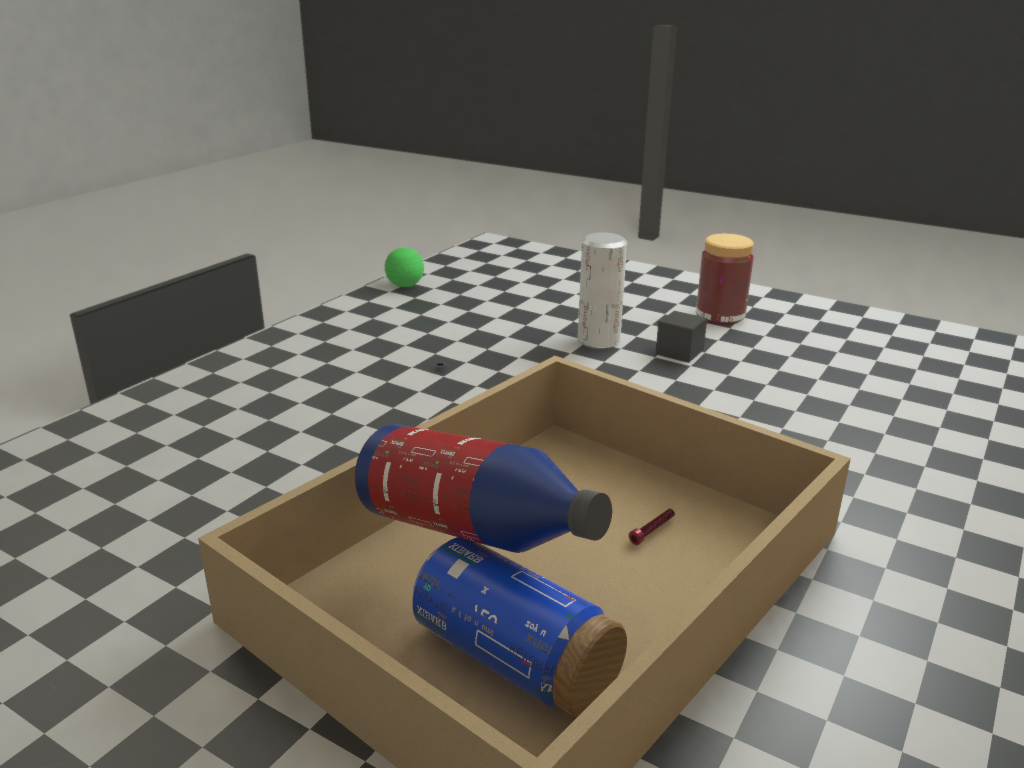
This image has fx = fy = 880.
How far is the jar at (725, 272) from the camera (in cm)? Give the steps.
True span ≈ 11.6 cm
Edge pixels: (719, 324), (730, 234)
Apparent span = sqrt((730 - 719)^2 + (324 - 234)^2) = 91 px
Distance = focal length * true span / apparent span = 880 * 11.6 / 91 = 112.2 cm
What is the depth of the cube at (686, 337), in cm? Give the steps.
True span ≈ 5.8 cm
Edge pixels: (657, 331), (704, 341)
Apparent span = sqrt((704 - 657)^2 + (341 - 331)^2) = 48 px
Distance = focal length * true span / apparent span = 880 * 5.8 / 48 = 106.3 cm
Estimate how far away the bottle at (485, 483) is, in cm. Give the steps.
True span ≈ 6.7 cm
Edge pixels: (471, 540), (496, 441)
Apparent span = sqrt((496 - 471)^2 + (540 - 441)^2) = 102 px
Distance = focal length * true span / apparent span = 880 * 6.7 / 102 = 57.8 cm
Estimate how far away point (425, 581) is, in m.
0.588
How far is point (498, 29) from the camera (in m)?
4.467
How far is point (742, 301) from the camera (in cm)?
113.3
